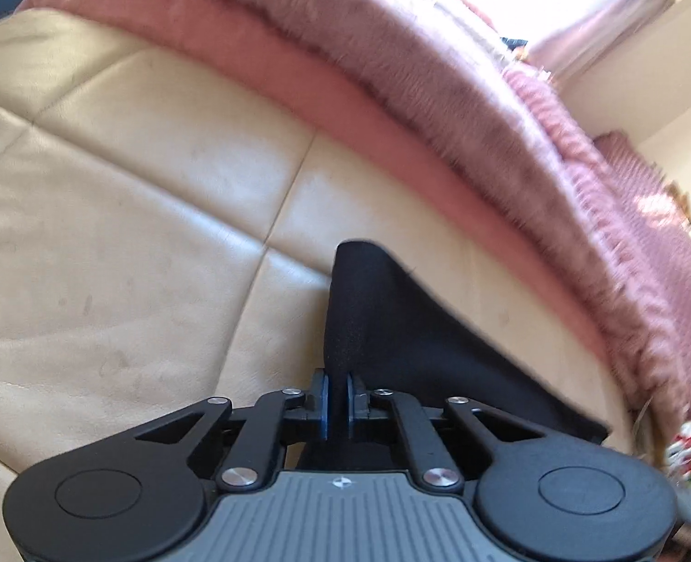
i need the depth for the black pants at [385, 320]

Maybe 19.4 cm.

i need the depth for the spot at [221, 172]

Maybe 19.2 cm.

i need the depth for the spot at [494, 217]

Maybe 40.7 cm.

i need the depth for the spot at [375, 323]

Maybe 18.8 cm.

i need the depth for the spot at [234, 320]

Maybe 16.3 cm.

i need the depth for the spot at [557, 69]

Maybe 159.6 cm.

